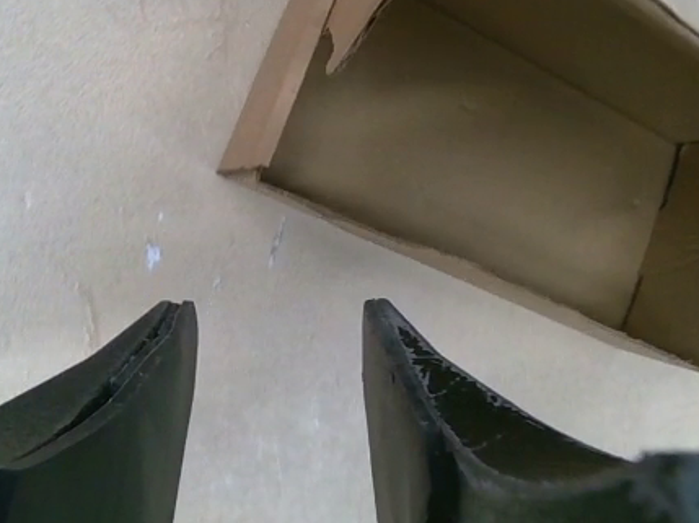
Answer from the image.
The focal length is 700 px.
Estimate how far from the lens the box near x=497, y=113 is. 26.7 centimeters.
The gripper needs to line up with the box near x=497, y=113; what side-to-side move does that take? Right 7.8 centimeters.
